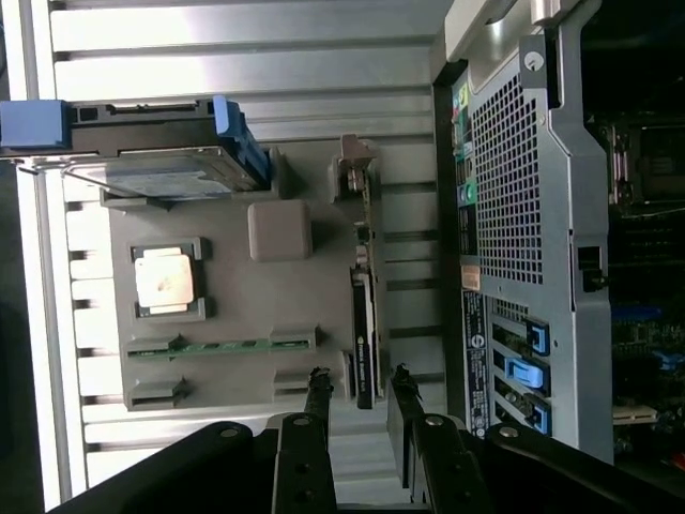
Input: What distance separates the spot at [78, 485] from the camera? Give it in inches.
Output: 13.7 in
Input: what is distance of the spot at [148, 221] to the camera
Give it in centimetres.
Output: 33.3 cm
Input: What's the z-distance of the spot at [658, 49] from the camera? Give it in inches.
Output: 12.8 in
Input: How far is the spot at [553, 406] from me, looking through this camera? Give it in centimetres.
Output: 20.1 cm
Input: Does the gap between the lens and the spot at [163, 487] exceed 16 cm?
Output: Nope
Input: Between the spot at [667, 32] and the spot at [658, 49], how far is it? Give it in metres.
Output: 0.017 m
